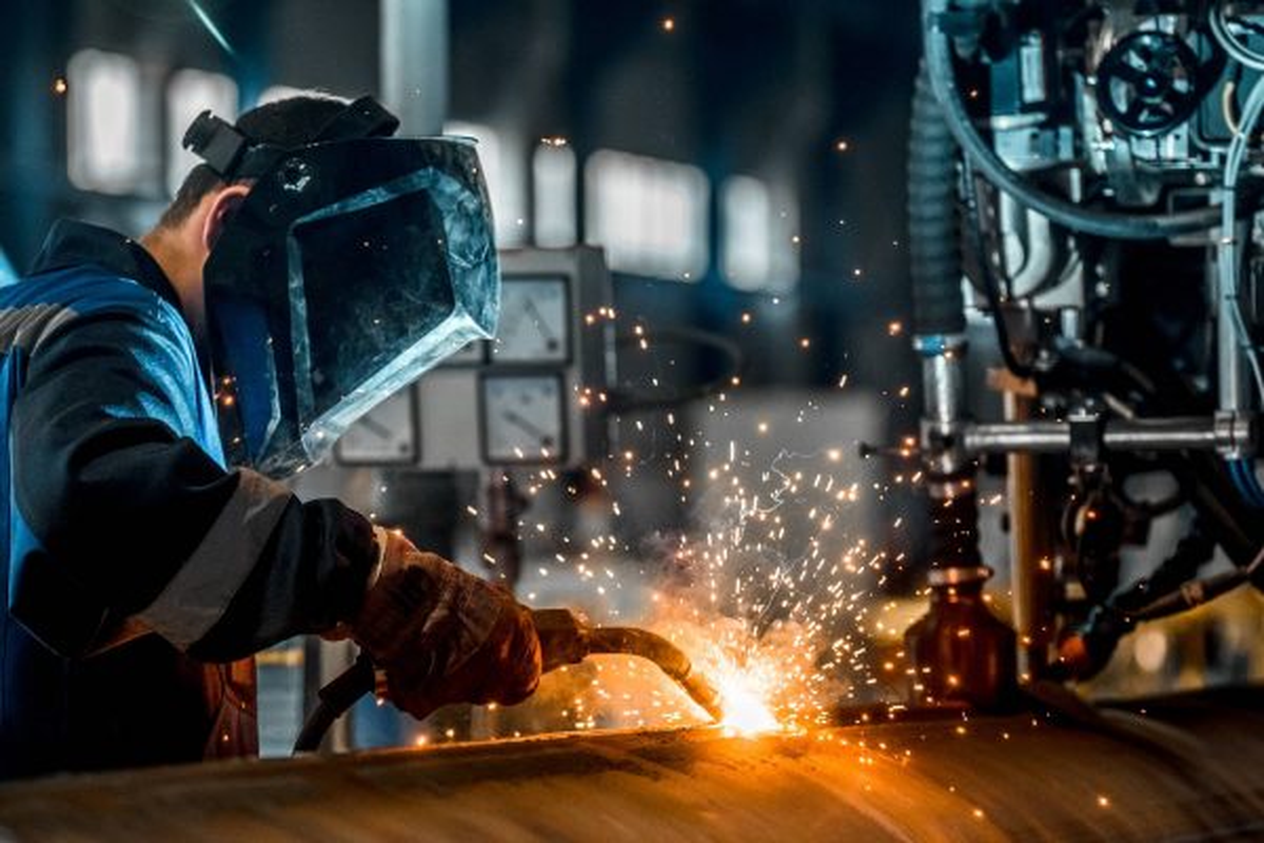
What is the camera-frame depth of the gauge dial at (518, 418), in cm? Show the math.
Edge pixels: (523, 374), (523, 463)
Physical size across the view: about 29.0 cm
Size in the image = 463 - 374 = 89 px
Focal length: about 2100 px
Distance = focal length * physical size / size in the image = 2100 * 29.0 / 89 = 684.3 cm
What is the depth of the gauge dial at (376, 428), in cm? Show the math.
Edge pixels: (335, 445), (418, 445)
Physical size across the view: about 27.8 cm
Size in the image = 418 - 335 = 83 px
Distance = focal length * physical size / size in the image = 2100 * 27.8 / 83 = 703.4 cm
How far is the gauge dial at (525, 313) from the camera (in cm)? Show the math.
Edge pixels: (530, 275), (530, 362)
Physical size across the view: about 28.2 cm
Size in the image = 362 - 275 = 87 px
Distance = focal length * physical size / size in the image = 2100 * 28.2 / 87 = 680.7 cm
